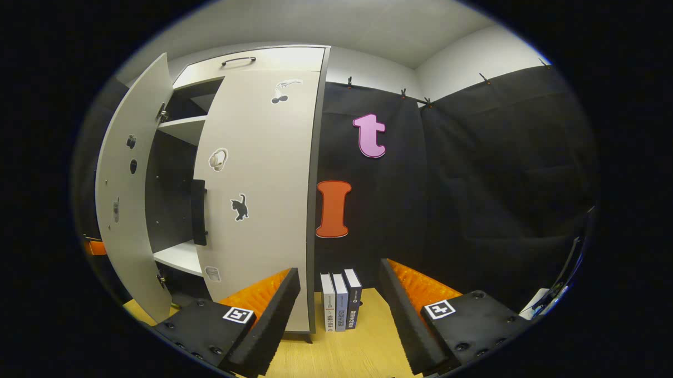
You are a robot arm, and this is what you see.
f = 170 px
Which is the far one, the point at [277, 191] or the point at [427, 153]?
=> The point at [427, 153].
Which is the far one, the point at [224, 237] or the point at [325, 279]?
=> The point at [325, 279].
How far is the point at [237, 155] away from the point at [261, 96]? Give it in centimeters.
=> Roughly 17.0 cm.
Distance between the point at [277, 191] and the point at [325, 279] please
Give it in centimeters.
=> Roughly 39.3 cm.
